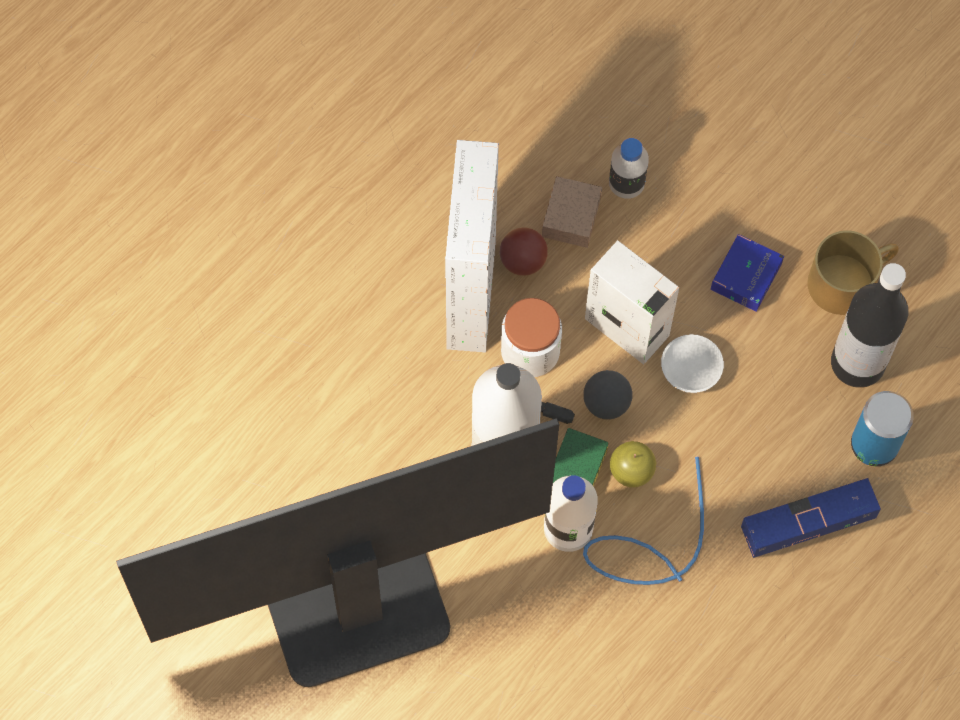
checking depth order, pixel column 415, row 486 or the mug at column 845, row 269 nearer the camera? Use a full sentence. Checking pixel column 415, row 486 against the mug at column 845, row 269, the one with less depth is pixel column 415, row 486.
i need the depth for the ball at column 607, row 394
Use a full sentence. The camera is separated from the ball at column 607, row 394 by 11.0 ft.
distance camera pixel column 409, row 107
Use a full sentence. The camera sees pixel column 409, row 107 at a depth of 11.7 ft.
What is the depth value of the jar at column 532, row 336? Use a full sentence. The scene depth at the jar at column 532, row 336 is 10.9 ft.
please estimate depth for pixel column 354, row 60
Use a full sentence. The range from the camera to pixel column 354, row 60 is 11.8 ft.
